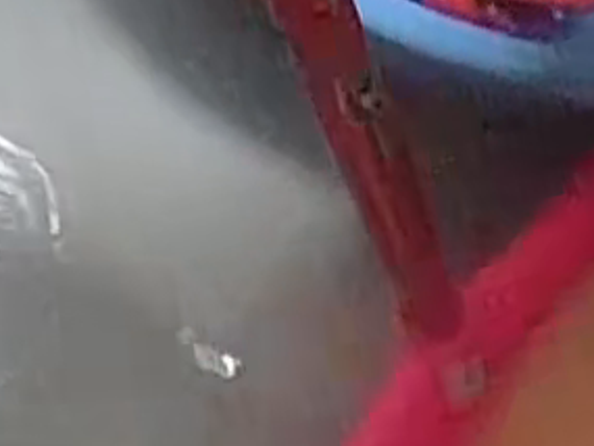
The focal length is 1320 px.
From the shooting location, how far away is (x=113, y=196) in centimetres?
72.6

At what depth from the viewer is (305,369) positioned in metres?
0.65

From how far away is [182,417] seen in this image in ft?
2.08

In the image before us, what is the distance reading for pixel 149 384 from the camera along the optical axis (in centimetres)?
64.5

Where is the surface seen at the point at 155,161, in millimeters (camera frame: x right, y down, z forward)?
(-79, -34, 739)

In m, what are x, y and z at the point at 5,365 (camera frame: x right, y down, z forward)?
(-0.148, 0.072, 0.658)

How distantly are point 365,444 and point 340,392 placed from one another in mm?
130

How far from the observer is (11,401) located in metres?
0.64

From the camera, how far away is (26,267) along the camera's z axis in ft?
2.28

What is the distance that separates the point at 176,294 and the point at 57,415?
0.09 meters

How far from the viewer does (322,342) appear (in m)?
0.66

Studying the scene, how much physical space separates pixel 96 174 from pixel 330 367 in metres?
0.18

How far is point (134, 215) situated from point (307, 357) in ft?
0.46

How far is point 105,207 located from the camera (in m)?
0.72

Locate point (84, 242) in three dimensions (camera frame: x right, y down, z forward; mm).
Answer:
(-115, 11, 706)

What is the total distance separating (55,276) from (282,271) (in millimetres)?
121

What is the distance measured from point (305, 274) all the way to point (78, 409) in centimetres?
13.9

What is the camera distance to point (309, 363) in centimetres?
64.9
